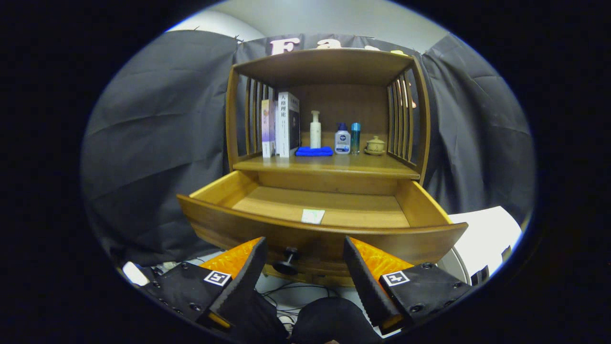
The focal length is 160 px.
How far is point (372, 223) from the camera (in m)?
0.342
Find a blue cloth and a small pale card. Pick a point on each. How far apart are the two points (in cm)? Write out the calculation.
Blue cloth: at (304, 151), depth ≈ 56.5 cm
Small pale card: at (312, 215), depth ≈ 38.2 cm
Offset in the image plane ≈ 22.3 cm
Depth offset = 56.5 - 38.2 = 18.3 cm
Distance = sqrt(offset in the image plane^2 + depth offset^2) = sqrt(22.3^2 + 18.3^2) = 28.8 cm
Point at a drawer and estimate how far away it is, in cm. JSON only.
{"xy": [249, 206], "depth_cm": 42.6}
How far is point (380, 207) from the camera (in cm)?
41.1
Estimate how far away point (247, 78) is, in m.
0.427
